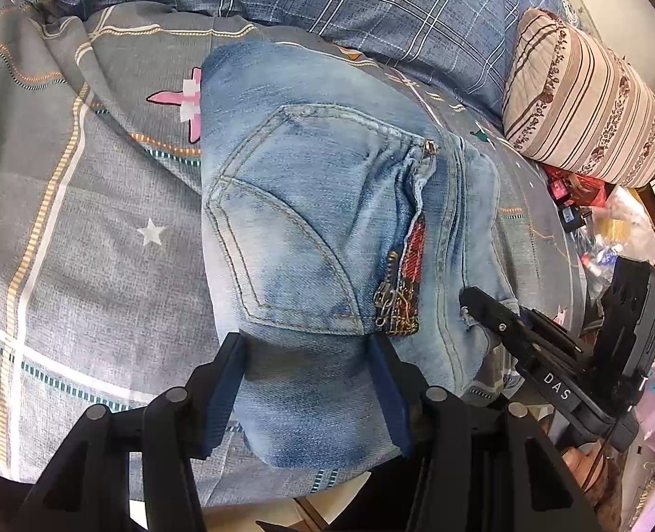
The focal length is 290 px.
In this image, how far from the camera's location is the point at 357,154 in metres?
0.143

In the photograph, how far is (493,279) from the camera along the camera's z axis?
0.663ft

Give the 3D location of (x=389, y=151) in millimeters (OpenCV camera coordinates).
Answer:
(35, -64, 150)

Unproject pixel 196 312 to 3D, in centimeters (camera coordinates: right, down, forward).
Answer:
(-7.3, 2.6, 14.8)

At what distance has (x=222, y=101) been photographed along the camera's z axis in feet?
0.469

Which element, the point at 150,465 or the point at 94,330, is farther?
the point at 94,330

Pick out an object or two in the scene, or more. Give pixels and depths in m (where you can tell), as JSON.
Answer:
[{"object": "grey patterned bedsheet", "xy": [63, 238], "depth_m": 0.118}, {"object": "light blue jeans", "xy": [321, 220], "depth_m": 0.130}, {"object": "striped floral pillow", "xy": [588, 107]}]

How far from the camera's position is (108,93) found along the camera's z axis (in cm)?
14.4

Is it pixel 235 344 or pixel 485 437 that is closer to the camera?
pixel 485 437

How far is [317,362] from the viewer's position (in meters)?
0.122

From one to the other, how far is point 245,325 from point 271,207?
0.175ft

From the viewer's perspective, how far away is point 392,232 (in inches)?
5.67

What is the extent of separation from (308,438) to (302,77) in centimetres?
19.5

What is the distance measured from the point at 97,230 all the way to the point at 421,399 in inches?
7.19

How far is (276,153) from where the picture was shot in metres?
0.132

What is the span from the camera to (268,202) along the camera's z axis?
5.01 inches

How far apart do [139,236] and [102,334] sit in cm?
6.1

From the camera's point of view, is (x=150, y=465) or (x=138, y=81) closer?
(x=150, y=465)
